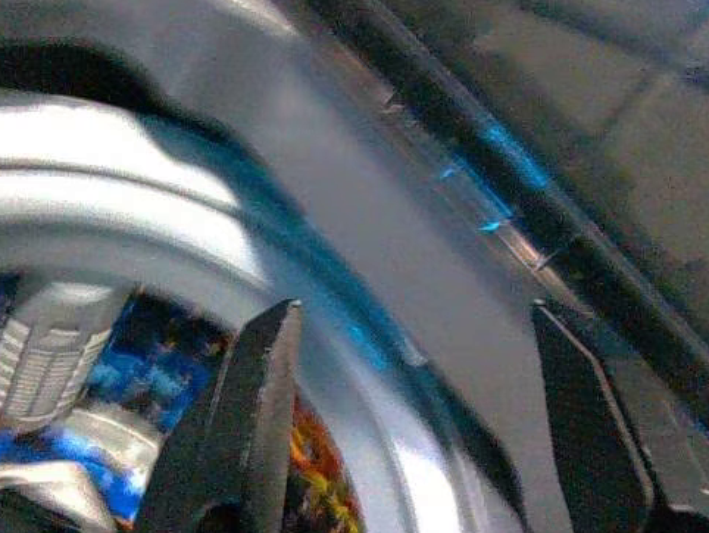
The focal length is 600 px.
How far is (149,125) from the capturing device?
31.4 cm

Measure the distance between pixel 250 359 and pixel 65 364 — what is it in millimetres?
390

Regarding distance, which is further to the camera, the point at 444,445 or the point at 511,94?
the point at 444,445

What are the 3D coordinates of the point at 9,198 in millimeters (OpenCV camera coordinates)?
(-173, -34, 297)

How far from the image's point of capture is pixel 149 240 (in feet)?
1.115

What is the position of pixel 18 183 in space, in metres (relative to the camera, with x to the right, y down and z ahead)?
(-0.168, -0.042, 0.297)

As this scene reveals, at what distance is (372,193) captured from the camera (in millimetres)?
261

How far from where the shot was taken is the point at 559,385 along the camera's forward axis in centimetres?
10.1

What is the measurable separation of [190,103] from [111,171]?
0.201 feet

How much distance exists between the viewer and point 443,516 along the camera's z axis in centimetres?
32.3

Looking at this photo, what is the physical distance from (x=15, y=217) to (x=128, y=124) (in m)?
0.074

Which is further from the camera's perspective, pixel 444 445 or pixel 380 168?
pixel 444 445

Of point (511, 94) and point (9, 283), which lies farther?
point (9, 283)

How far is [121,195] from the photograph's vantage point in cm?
32.3

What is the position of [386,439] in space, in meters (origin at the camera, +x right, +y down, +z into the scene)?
(0.018, 0.096, 0.336)

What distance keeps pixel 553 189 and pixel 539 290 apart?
0.041 metres

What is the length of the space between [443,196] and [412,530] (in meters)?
0.190

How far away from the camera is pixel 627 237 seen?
0.224m

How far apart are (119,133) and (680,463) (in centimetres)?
30.4

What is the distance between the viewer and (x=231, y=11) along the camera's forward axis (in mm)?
257

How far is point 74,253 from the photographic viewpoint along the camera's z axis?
0.339 metres
